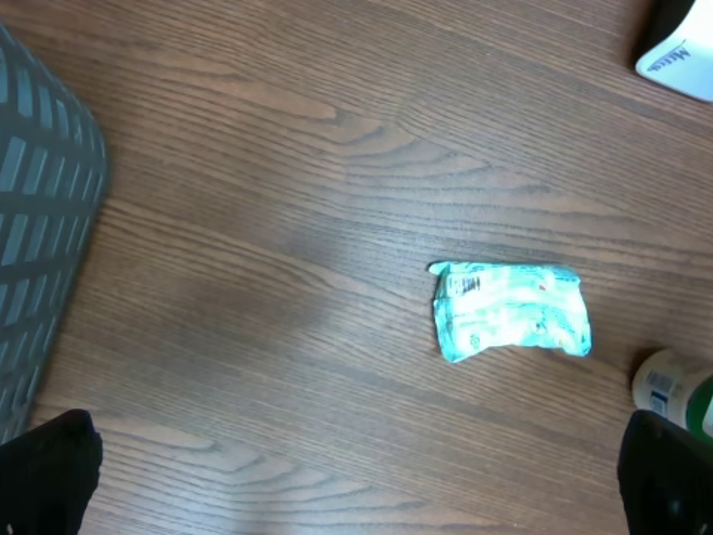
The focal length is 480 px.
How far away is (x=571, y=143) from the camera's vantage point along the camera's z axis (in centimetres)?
40.5

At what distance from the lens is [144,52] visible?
36.3 centimetres

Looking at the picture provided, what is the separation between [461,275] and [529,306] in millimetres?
57

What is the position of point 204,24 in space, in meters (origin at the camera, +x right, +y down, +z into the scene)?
(-0.118, -0.188, 0.367)

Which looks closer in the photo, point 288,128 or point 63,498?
point 63,498

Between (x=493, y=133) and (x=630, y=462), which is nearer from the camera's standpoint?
(x=630, y=462)

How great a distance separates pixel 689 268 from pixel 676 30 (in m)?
0.19

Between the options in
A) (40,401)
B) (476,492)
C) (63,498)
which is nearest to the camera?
(63,498)

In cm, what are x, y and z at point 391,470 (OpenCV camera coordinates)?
(2.9, 17.0, 40.5)

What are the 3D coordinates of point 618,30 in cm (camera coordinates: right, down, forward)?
(21.6, -19.5, 40.4)

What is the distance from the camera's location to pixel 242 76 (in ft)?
1.22

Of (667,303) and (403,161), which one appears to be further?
(667,303)

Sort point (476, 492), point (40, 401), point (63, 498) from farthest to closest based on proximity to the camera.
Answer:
point (476, 492) → point (40, 401) → point (63, 498)

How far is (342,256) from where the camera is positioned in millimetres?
389

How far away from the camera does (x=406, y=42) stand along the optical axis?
385 millimetres

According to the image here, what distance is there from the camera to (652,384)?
0.39 meters

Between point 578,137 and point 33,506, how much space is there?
431 millimetres

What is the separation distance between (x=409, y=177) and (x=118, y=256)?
0.24m

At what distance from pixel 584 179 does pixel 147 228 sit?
35.8 cm

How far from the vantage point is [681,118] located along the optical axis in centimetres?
41.4

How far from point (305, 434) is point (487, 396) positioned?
15.6cm

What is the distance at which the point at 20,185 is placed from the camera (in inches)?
8.56

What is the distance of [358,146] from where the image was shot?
38.6 centimetres
